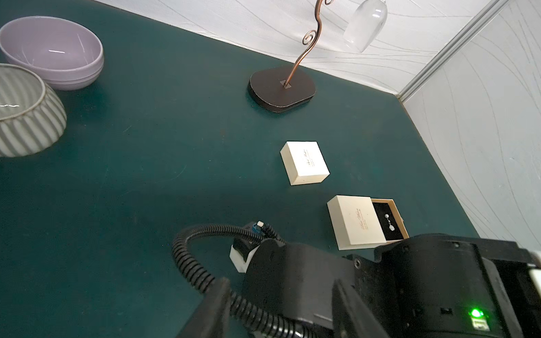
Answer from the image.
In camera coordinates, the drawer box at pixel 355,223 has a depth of forty-three centimetres.
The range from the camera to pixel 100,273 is twenty-nine centimetres.
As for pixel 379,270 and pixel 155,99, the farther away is pixel 155,99.
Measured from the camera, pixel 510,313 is eleven centimetres away.
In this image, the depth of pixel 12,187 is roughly thirty centimetres.
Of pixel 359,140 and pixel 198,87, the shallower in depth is pixel 198,87.
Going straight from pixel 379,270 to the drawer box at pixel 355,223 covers twenty-seven centimetres.
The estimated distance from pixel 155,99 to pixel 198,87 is nine centimetres.
